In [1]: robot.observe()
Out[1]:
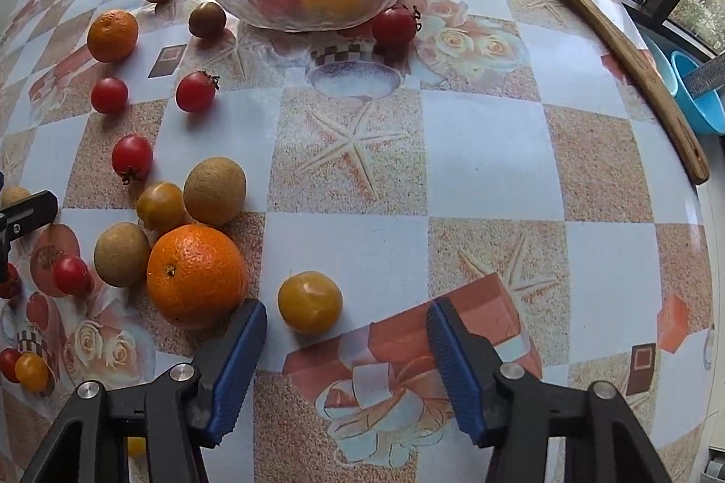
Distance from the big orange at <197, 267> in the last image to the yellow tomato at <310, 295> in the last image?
3.9 centimeters
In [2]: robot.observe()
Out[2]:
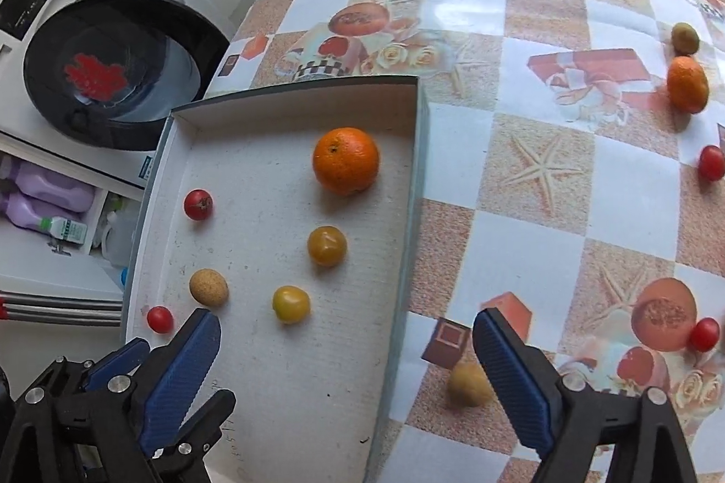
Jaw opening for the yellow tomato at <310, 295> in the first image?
2.3 centimeters
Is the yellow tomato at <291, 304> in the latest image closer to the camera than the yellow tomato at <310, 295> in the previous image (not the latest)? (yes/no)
no
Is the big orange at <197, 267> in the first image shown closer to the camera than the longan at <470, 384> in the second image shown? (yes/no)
yes
